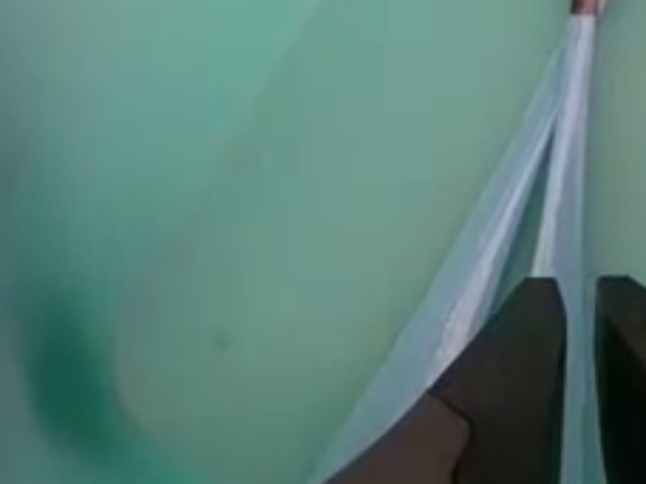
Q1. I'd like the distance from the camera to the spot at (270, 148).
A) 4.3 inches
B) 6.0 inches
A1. B) 6.0 inches

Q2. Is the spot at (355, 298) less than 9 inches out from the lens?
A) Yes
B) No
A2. A) Yes

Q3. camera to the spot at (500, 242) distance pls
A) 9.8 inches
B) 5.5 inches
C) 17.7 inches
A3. B) 5.5 inches

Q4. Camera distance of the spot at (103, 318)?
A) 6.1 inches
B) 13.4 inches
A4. A) 6.1 inches

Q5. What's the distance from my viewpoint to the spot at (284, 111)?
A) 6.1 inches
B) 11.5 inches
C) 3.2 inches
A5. A) 6.1 inches

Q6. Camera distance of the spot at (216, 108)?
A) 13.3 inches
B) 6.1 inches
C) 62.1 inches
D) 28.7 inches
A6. B) 6.1 inches

